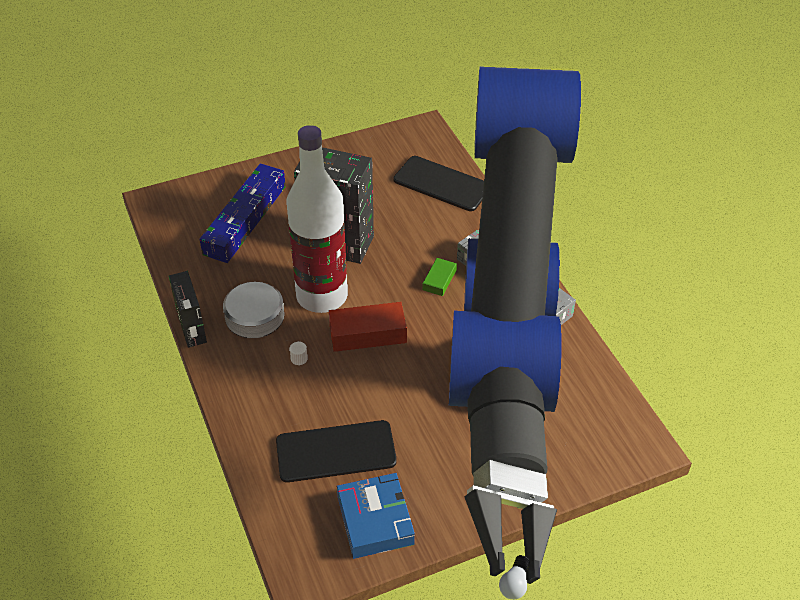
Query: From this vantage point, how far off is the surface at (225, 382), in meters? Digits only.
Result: 1.45
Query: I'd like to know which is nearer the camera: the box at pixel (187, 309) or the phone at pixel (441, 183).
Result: box
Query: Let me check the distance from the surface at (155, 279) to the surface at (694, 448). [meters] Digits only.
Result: 1.43
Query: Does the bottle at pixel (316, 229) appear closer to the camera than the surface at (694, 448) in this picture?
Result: yes
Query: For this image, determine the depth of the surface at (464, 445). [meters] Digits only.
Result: 1.38
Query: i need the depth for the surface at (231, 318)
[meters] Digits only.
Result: 1.48
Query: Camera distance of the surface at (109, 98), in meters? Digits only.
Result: 3.36
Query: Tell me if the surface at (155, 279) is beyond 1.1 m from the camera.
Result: yes
